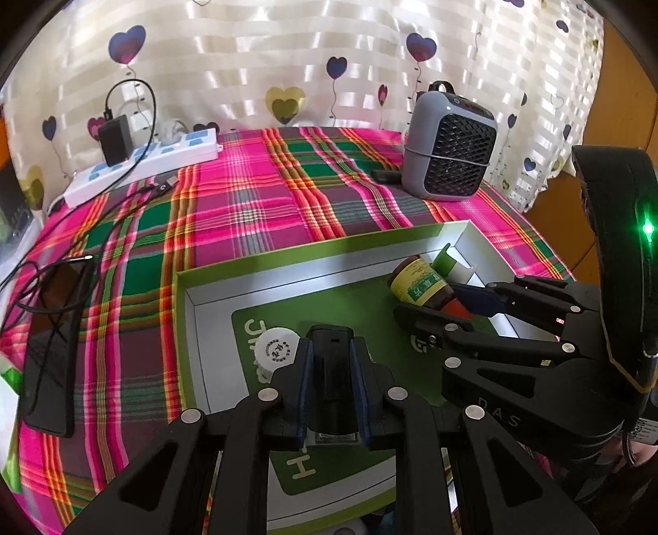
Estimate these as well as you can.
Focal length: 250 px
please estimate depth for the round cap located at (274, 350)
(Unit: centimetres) The round cap located at (274, 350) sits about 12.6cm away.
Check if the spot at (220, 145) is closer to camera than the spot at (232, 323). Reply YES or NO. NO
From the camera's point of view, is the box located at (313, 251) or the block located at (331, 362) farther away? That would be the box.
